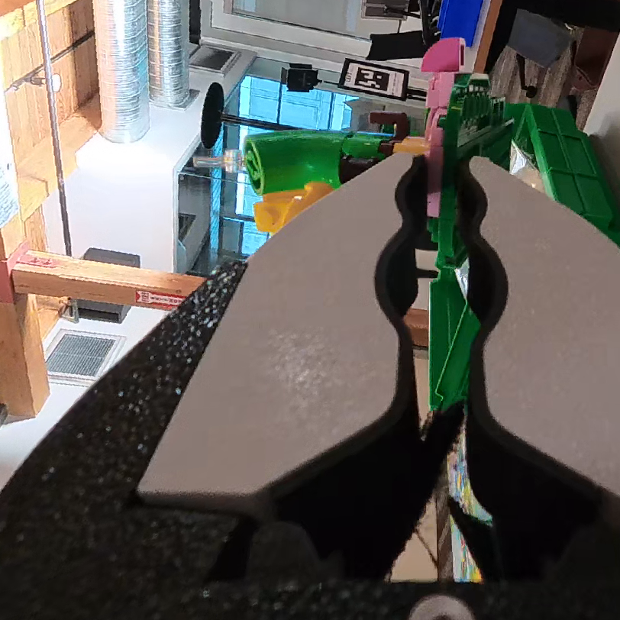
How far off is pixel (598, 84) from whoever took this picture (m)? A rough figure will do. 1.8
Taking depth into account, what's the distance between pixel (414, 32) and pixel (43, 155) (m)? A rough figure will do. 3.2
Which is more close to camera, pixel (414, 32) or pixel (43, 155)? pixel (414, 32)
